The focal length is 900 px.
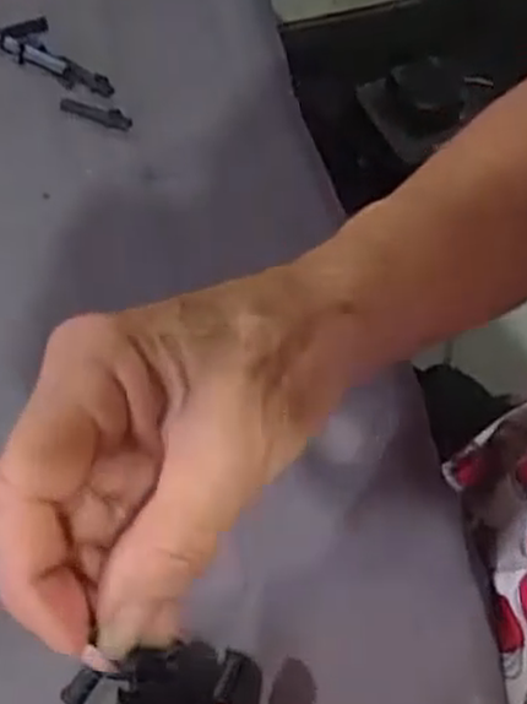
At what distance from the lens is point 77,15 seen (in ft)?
1.395

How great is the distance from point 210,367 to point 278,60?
0.276 meters

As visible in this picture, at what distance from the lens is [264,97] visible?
1.427 feet

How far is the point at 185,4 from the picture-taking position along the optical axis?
0.452 metres

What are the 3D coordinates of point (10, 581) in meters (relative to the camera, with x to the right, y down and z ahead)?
(-0.060, 0.055, 0.208)

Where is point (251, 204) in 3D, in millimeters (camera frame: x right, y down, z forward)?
(-6, -66, 403)

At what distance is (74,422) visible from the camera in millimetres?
212

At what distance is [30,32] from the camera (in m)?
0.426

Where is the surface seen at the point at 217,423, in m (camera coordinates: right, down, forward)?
(-0.012, 0.017, 0.219)

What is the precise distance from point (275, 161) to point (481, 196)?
0.431 ft

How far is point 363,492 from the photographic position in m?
0.331

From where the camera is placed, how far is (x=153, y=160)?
1.310 ft

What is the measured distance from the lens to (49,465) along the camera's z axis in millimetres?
210

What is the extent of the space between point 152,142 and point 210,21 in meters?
0.089

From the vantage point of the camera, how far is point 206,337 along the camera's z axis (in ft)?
0.746
